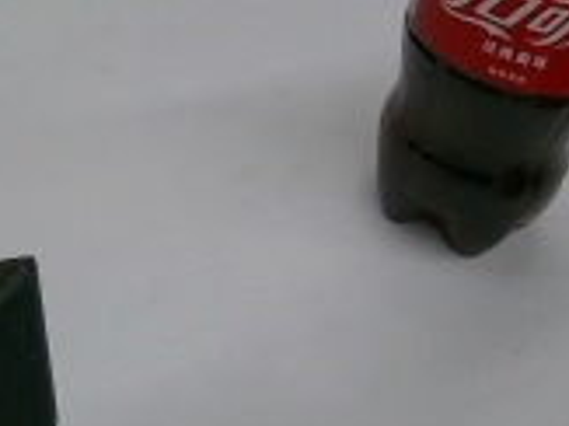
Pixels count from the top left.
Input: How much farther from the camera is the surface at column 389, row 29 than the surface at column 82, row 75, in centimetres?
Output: 4.9 cm
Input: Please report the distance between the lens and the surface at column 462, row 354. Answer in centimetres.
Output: 21.7 cm
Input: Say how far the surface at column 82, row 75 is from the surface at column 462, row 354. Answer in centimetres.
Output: 17.3 cm
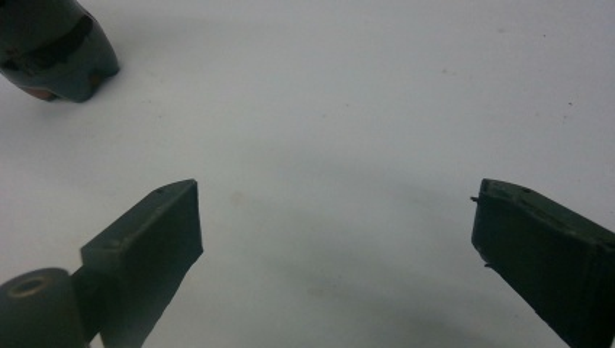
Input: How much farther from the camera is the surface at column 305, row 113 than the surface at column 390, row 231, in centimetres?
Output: 4.1 cm
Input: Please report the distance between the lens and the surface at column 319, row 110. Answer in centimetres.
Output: 17.8 cm
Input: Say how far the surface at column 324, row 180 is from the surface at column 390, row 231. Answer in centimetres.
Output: 3.9 cm
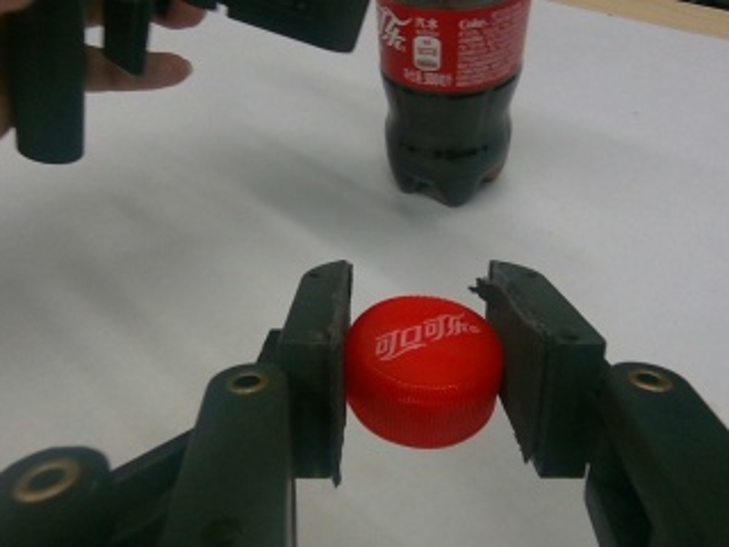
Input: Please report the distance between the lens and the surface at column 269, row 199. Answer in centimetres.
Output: 26.8 cm
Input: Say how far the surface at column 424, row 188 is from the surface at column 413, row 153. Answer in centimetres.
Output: 2.6 cm
